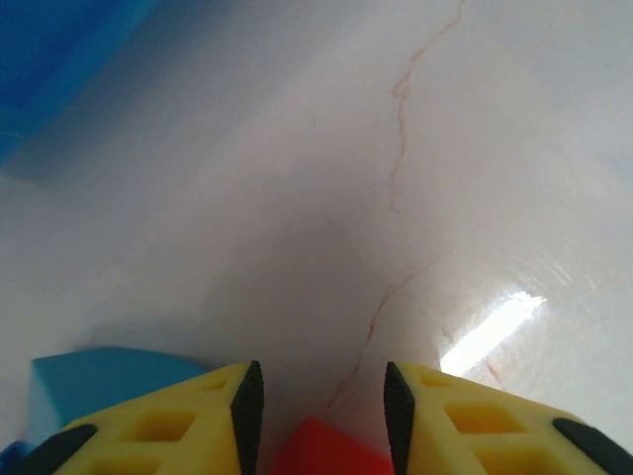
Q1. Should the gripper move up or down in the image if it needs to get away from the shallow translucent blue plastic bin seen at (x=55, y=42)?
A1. Down.

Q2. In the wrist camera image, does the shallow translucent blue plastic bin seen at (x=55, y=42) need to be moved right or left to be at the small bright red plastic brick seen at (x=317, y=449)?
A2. Right.

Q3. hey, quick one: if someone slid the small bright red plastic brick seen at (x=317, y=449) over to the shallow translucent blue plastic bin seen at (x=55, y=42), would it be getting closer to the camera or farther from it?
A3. Closer.

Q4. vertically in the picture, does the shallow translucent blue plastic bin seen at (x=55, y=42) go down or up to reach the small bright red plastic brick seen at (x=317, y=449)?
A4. Down.

